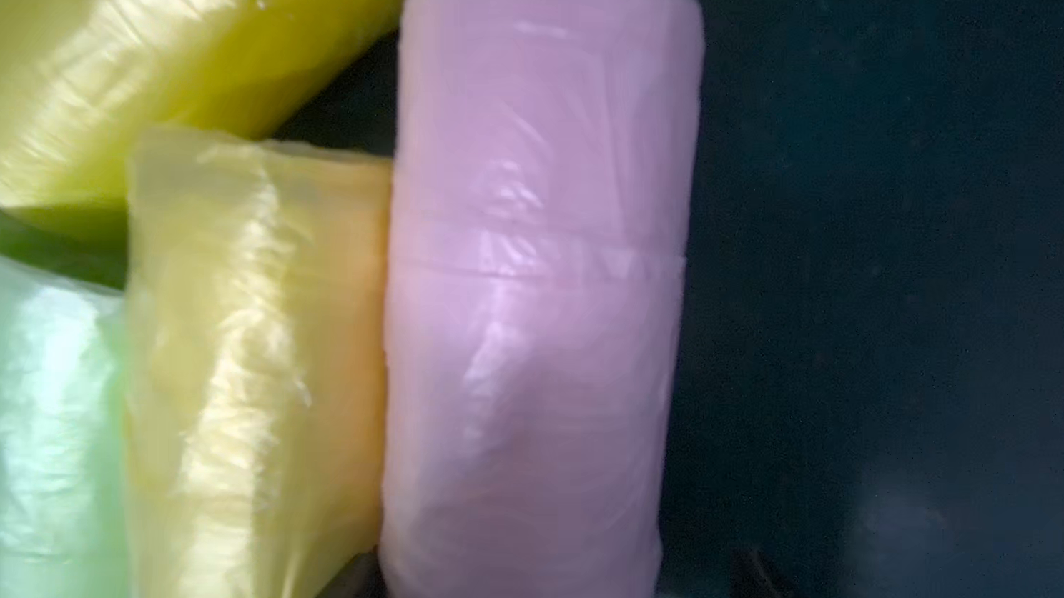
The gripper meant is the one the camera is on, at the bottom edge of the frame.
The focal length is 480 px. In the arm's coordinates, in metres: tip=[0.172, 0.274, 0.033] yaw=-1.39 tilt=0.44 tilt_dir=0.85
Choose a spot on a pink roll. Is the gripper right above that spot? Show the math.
Pink roll: at (533, 335)
Spot straight below the gripper: (550, 583)
Gap right in the image: about 0.003 m
Gap up in the image: about 0.049 m
Image right, in the arm's axes = (cos(yaw), sin(yaw)) = (cos(-1.39), sin(-1.39)) = (0.180, -0.984)
Image up, in the arm's axes = (-sin(yaw), cos(yaw)) = (0.984, 0.180)
Move = gap right * image right + gap up * image up = 0.003 * (0.180, -0.984) + 0.049 * (0.984, 0.180) = (0.049, 0.006) m
New position = tip + move = (0.172, 0.274) + (0.049, 0.006) = (0.221, 0.280) m
Length of the move = sqrt(0.049^2 + 0.006^2) = 0.049 m
Lined up (within 0.02 m)? 0.049 >= 0.02, so no
